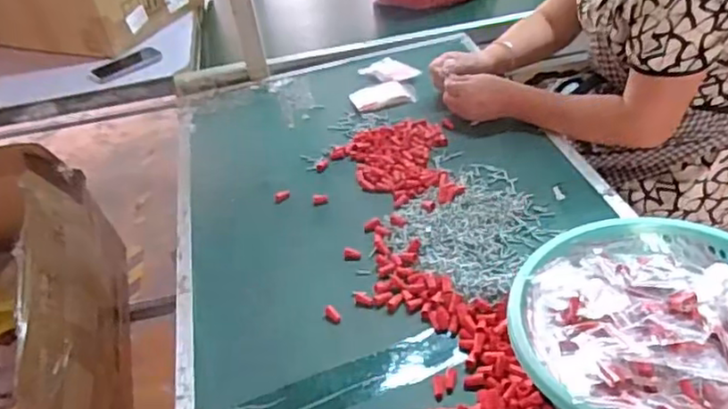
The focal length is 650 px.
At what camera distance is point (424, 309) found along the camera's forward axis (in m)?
0.76

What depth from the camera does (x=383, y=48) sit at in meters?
1.34

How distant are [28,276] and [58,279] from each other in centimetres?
7.2

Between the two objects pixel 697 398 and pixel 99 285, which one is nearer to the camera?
pixel 697 398

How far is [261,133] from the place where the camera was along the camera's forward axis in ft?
3.81

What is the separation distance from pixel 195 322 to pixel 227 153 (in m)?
0.39

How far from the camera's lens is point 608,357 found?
0.56m

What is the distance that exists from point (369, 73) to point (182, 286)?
0.59m

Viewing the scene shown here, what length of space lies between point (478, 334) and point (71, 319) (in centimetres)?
93.5

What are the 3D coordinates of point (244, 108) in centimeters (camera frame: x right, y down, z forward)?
(-22.5, -18.1, 125.4)

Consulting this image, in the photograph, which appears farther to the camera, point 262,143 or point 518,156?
point 262,143

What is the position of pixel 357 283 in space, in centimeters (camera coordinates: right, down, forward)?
(-0.8, 10.0, 82.1)

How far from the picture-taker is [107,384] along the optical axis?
4.597 feet

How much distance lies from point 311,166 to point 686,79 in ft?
1.88

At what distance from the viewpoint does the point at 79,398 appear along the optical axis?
4.198 ft

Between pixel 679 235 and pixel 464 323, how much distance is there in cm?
24.8

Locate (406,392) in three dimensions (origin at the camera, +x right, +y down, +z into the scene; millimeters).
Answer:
(45, 198, 679)

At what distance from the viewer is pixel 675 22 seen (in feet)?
2.95

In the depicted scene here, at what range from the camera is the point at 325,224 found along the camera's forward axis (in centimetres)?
93.2

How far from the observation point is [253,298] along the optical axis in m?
0.83

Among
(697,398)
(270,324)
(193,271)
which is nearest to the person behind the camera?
(697,398)

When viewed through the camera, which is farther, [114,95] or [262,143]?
[114,95]

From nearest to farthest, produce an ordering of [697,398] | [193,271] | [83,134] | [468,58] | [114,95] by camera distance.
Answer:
1. [697,398]
2. [193,271]
3. [468,58]
4. [114,95]
5. [83,134]
